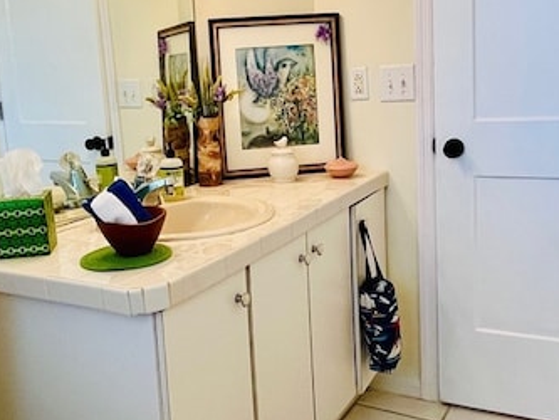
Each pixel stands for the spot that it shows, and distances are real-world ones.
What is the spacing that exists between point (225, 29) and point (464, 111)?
2.86 ft

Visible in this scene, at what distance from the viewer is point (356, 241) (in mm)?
2139

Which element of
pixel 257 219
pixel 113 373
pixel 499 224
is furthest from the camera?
pixel 499 224

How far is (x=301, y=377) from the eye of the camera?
185 cm

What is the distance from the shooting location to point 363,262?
2.20m

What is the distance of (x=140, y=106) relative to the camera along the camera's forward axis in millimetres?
2072

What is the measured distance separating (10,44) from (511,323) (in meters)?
1.81

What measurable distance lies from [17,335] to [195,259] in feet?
1.48

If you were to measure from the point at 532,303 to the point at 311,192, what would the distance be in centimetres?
85

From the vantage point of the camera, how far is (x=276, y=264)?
168 cm

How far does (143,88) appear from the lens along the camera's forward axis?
81.5 inches

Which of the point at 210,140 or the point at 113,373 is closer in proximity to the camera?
the point at 113,373

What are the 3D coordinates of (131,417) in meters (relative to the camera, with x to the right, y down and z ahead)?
(-0.30, 0.42, 1.35)

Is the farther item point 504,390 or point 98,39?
point 504,390

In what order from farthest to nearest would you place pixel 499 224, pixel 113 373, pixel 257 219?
pixel 499 224
pixel 257 219
pixel 113 373

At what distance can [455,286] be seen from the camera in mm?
2316

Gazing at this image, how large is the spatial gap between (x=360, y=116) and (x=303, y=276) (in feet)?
2.51

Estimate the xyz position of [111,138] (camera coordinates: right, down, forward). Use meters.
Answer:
(-0.52, -0.22, 1.95)

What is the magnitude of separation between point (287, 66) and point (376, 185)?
1.74 ft

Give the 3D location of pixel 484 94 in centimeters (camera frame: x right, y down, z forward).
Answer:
(67, -38, 211)

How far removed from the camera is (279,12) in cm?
229

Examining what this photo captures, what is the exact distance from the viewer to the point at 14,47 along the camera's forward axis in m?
1.61

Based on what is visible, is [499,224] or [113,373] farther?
[499,224]
